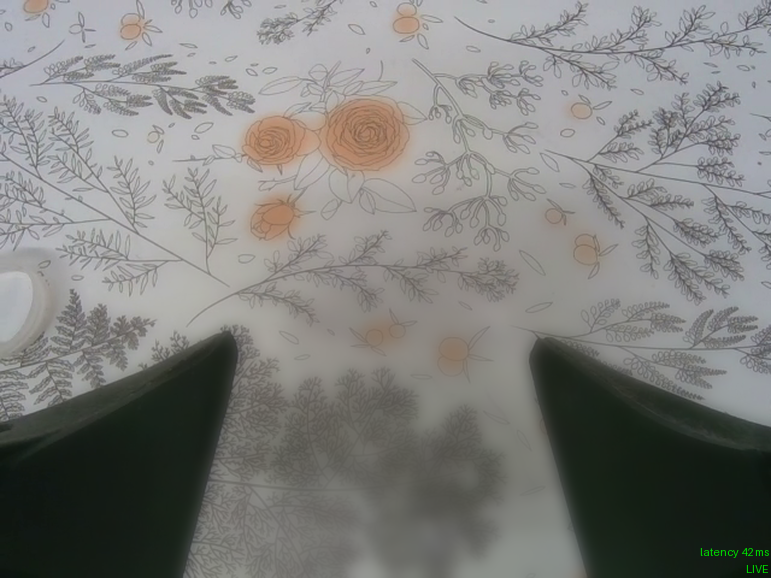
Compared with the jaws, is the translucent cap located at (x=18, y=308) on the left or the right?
Relative to the end effector, the translucent cap located at (x=18, y=308) falls on the left.
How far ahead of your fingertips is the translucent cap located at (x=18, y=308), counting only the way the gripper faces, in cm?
Counting only the direction the gripper points, the translucent cap located at (x=18, y=308) is ahead of the jaw tips by 3.5 centimeters.
